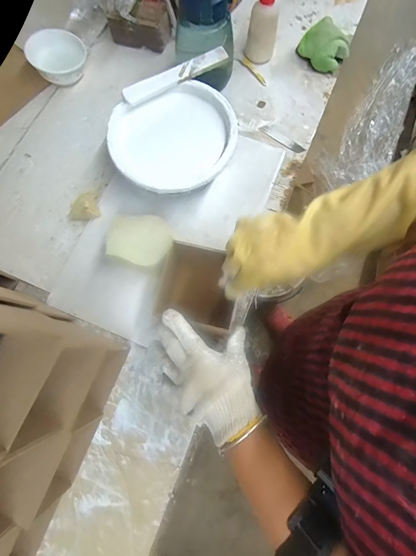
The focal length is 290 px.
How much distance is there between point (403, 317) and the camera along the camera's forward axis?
0.658ft

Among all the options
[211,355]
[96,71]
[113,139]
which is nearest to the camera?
[211,355]

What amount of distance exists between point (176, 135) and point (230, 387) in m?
0.435

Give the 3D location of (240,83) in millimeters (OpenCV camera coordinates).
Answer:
(70, -419, 621)

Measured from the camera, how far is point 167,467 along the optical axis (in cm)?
45.1

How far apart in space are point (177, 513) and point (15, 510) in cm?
86.5

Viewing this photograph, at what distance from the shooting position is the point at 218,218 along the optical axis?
0.527 metres

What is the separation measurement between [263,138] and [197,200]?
0.200m

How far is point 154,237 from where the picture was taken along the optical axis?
1.573ft

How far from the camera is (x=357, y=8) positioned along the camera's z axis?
689mm

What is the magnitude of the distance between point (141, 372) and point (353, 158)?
135.0 cm

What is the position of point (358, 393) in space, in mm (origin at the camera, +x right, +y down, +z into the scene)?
(108, 82, 206)

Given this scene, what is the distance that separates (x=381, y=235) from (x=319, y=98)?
467 millimetres

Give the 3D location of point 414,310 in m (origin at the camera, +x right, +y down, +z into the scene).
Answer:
(0.141, 0.022, 0.196)

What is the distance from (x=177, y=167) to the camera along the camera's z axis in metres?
0.502

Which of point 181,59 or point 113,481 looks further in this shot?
point 181,59

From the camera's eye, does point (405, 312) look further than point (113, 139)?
No

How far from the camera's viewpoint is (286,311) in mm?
1142

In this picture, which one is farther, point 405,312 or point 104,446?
point 104,446

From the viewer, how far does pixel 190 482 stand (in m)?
1.044

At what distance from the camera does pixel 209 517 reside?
103.0cm

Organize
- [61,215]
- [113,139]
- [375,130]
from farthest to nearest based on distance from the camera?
[375,130], [61,215], [113,139]

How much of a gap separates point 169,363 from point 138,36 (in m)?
0.703
